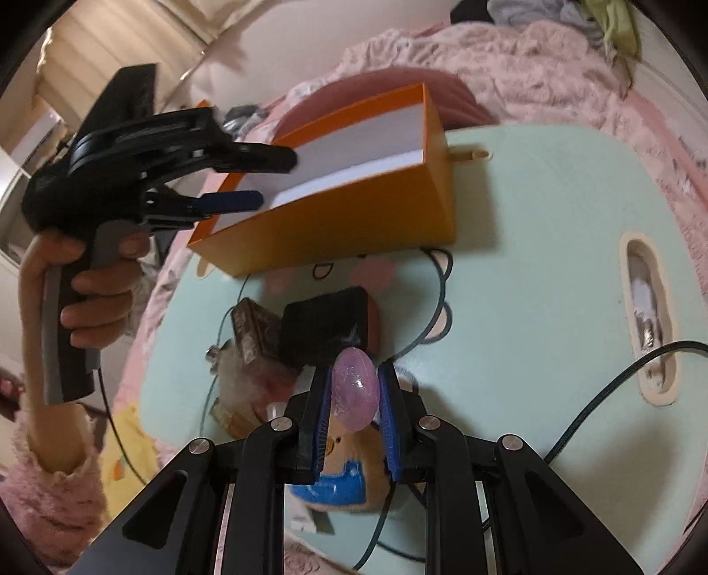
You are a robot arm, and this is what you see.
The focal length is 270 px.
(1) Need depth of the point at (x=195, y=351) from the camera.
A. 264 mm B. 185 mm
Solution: A.
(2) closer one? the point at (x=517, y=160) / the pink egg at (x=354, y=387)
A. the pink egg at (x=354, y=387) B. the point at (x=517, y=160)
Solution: A.
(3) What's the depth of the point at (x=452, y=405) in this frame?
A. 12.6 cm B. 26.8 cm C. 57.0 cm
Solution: A.
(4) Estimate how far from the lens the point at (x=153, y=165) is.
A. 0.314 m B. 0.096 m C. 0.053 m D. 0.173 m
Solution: B.
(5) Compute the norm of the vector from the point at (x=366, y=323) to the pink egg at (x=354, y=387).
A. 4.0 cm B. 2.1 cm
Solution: A.
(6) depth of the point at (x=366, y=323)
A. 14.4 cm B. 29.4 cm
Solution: A.
